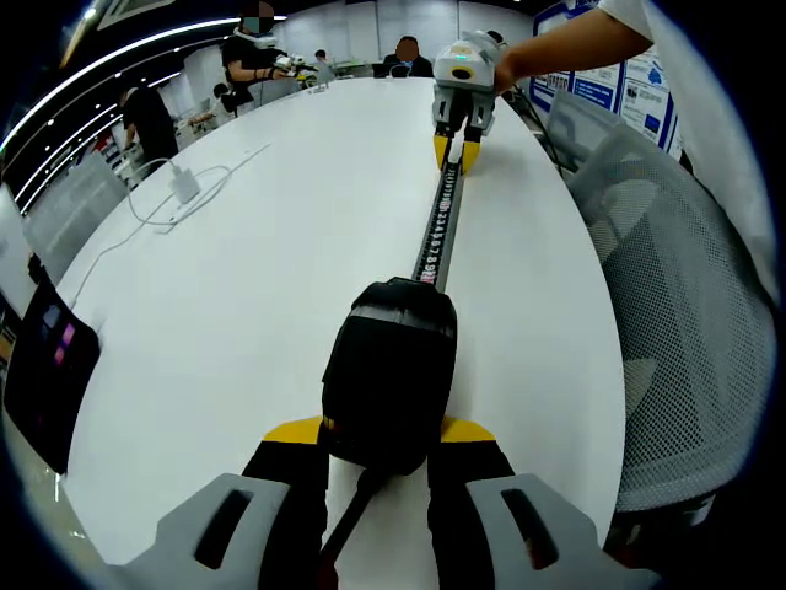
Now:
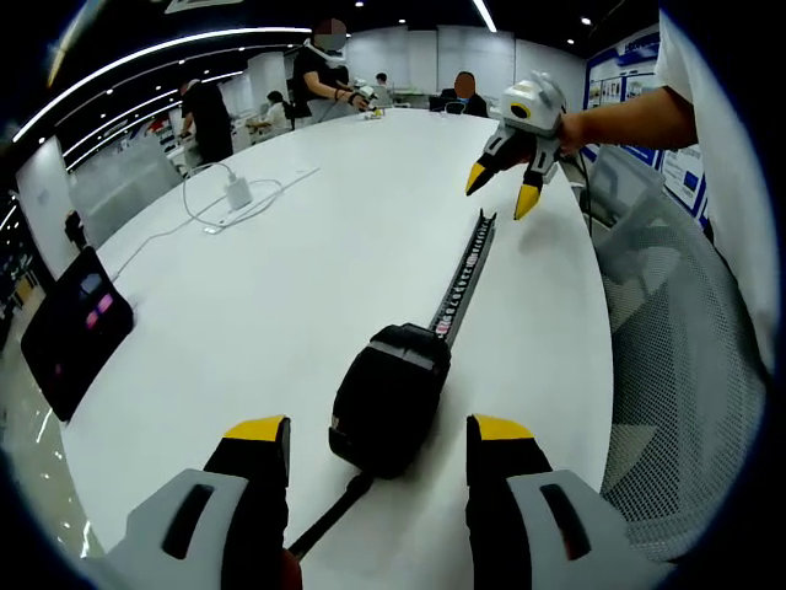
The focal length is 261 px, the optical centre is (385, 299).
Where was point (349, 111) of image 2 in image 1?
[292, 89]
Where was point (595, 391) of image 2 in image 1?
[599, 330]
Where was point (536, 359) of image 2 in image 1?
[533, 303]
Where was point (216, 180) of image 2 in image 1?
[162, 178]
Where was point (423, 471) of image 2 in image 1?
hidden
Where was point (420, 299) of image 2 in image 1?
[396, 255]
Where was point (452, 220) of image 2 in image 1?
[415, 172]
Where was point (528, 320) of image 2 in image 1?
[517, 263]
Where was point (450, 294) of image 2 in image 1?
[428, 241]
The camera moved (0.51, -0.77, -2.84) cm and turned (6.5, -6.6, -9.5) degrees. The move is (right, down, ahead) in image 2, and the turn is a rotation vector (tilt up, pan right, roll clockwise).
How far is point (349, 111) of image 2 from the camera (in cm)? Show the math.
Same point in image 1: (292, 89)
Lens distortion: too large to triangulate
Depth by eye ≈ 133.1 cm
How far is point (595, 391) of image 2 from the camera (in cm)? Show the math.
Same point in image 1: (599, 330)
Lens distortion: too large to triangulate
Depth by eye ≈ 17.4 cm
